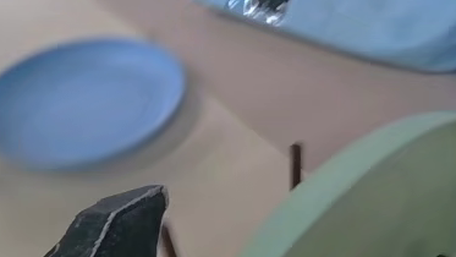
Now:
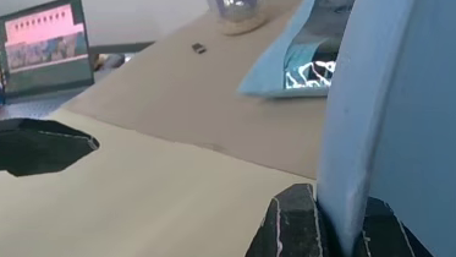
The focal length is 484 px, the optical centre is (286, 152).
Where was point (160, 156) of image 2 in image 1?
[101, 28]
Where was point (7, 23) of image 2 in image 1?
out of view
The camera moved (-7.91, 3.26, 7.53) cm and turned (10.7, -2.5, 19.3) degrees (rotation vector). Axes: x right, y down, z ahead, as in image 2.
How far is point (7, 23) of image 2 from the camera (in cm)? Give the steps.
In image 1: out of view, so can't triangulate
Depth by eye ≈ 125.4 cm
